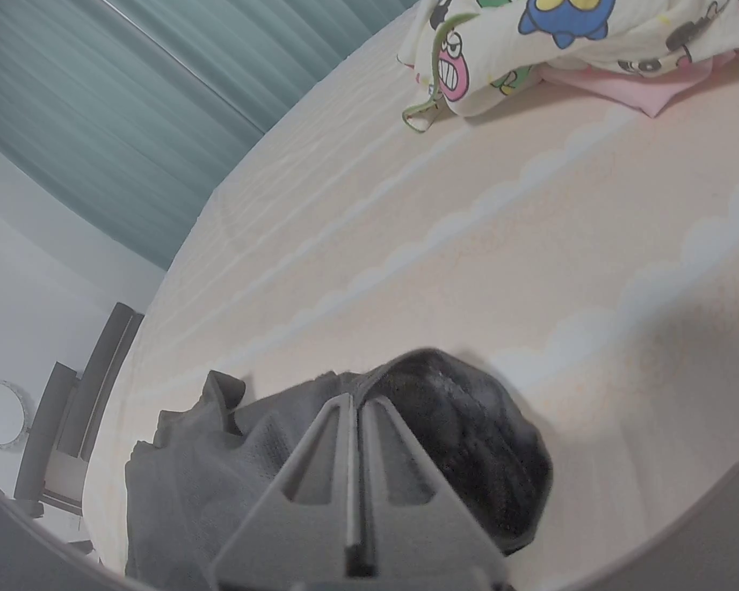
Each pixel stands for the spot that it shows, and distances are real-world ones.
The straight-line distance between the spot at pixel (x=181, y=208) and the spot at pixel (x=143, y=126) is 636 millimetres.
The spot at pixel (x=104, y=352) sits 1531 millimetres from the camera.
The camera is separated from the spot at pixel (x=181, y=208) by 1666 millimetres.
As the crow flies, the spot at pixel (x=250, y=282) to the spot at pixel (x=437, y=160) is 222 millimetres.
The distance of the spot at pixel (x=576, y=428) from the spot at pixel (x=285, y=309) is about 191 millimetres.
